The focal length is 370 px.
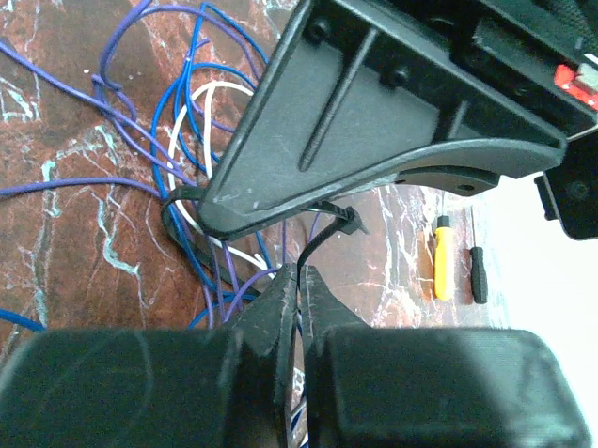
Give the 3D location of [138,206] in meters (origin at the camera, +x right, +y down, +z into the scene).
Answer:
(-0.060, -0.007, 0.138)

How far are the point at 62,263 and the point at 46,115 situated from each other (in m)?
0.049

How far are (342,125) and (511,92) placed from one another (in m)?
0.054

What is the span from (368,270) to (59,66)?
20.6 cm

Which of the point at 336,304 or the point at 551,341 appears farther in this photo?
the point at 551,341

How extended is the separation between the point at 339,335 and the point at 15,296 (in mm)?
110

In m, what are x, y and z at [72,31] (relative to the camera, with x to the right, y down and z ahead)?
(-0.082, -0.070, 0.133)

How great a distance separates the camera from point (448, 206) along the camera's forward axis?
1.450 feet

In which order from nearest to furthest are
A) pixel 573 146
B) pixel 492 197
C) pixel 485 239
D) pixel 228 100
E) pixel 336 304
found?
pixel 336 304
pixel 573 146
pixel 228 100
pixel 485 239
pixel 492 197

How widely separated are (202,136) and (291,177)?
0.072 metres

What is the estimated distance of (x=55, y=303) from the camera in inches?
4.36

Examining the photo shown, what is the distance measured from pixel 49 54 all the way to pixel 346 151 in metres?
0.106

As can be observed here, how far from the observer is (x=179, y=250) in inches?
5.81

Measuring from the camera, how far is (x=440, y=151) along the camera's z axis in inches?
4.63

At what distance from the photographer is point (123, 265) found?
0.129m

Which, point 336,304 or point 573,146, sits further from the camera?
point 573,146

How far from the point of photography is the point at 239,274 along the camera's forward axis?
0.169m

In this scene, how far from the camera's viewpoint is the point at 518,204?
61.3 cm

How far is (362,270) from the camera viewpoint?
25.4 cm

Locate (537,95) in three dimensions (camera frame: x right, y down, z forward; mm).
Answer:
(73, -40, 112)

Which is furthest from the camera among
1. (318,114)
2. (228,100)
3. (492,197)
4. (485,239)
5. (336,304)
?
(492,197)

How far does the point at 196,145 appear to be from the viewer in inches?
6.52
